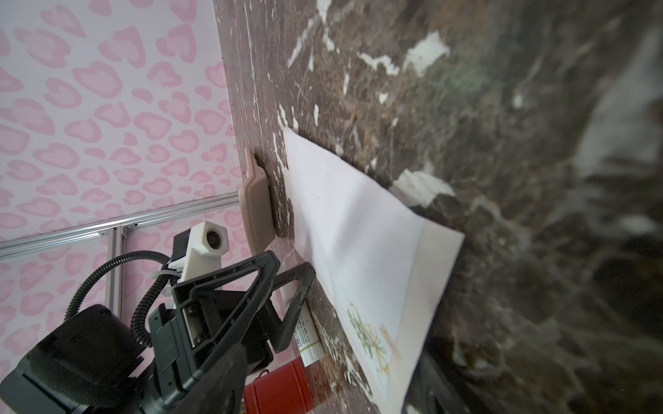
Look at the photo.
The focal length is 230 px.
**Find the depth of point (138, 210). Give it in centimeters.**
73.6

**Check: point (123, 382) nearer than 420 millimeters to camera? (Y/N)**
Y

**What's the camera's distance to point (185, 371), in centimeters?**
14.8

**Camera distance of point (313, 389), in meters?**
0.403

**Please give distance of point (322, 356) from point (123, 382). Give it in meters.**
0.175

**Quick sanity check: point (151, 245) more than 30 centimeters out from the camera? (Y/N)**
Y

